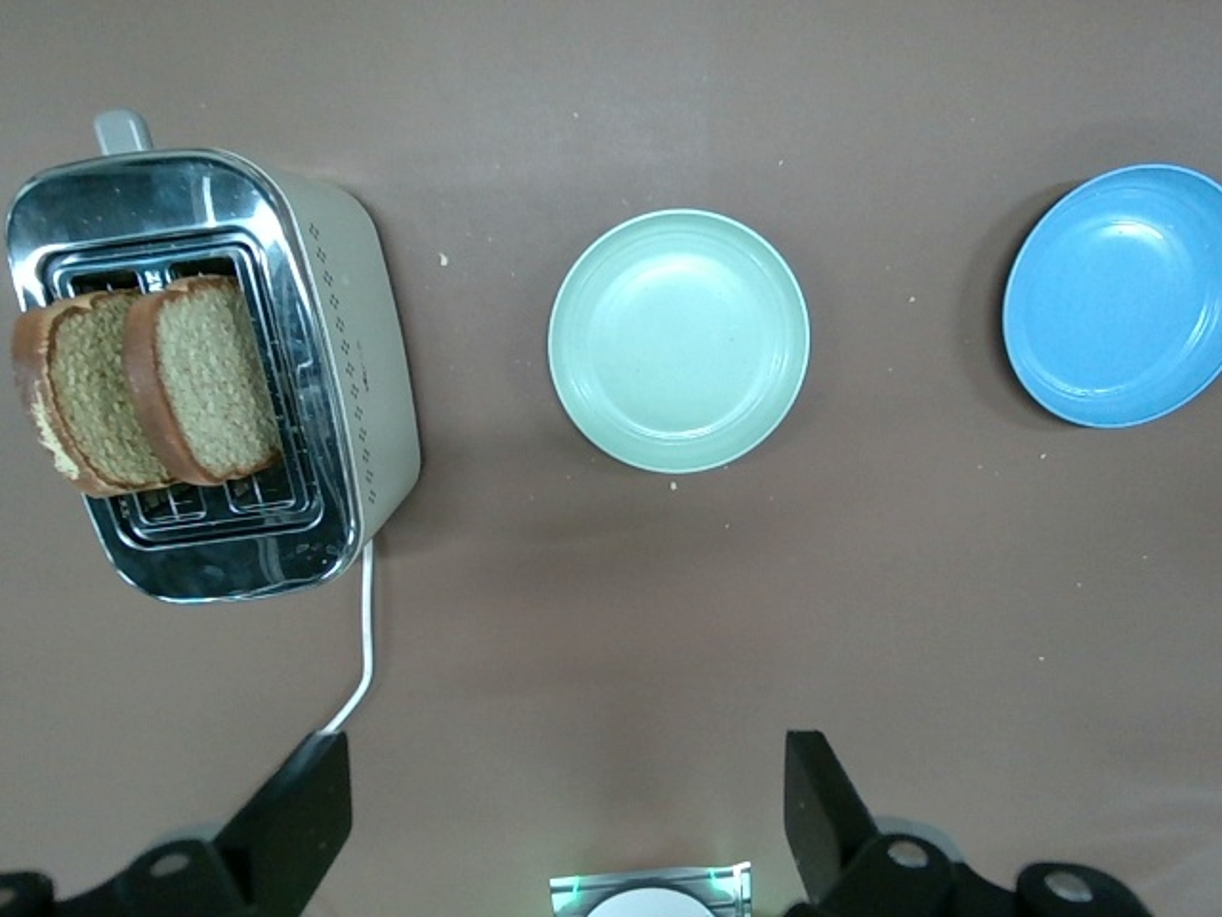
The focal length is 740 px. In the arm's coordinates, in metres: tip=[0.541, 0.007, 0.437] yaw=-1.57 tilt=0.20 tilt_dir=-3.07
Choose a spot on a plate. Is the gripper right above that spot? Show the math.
Plate: pixel (680, 325)
Where the gripper would land: (595, 388)
Gap right in the image ~ 0.067 m
Gap up in the image ~ 0.046 m
Image right, in the arm's axes = (cos(yaw), sin(yaw)) = (cos(-1.57), sin(-1.57)) = (0.001, -1.000)
Image up, in the arm's axes = (-sin(yaw), cos(yaw)) = (1.000, 0.001)
Move = gap right * image right + gap up * image up = 0.067 * (0.001, -1.000) + 0.046 * (1.000, 0.001) = (0.046, -0.067) m
Goal = tip + move = (0.541, 0.007) + (0.046, -0.067) = (0.587, -0.060) m
Length of the move = sqrt(0.046**2 + (-0.067)**2) = 0.081 m
Lined up (within 0.02 m)? 0.081 >= 0.02, so no
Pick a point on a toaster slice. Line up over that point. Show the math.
Toaster slice: pixel (197, 381)
Where the gripper would land: (595, 388)
Gap right in the image ~ -0.201 m
Gap up in the image ~ 0.045 m
Image right, in the arm's axes = (cos(yaw), sin(yaw)) = (cos(-1.57), sin(-1.57)) = (0.001, -1.000)
Image up, in the arm's axes = (-sin(yaw), cos(yaw)) = (1.000, 0.001)
Move = gap right * image right + gap up * image up = -0.201 * (0.001, -1.000) + 0.045 * (1.000, 0.001) = (0.045, 0.201) m
Goal = tip + move = (0.541, 0.007) + (0.045, 0.201) = (0.586, 0.208) m
Length of the move = sqrt(0.045**2 + 0.201**2) = 0.206 m
Lined up to begin with (within 0.02 m)? 0.206 >= 0.02, so no
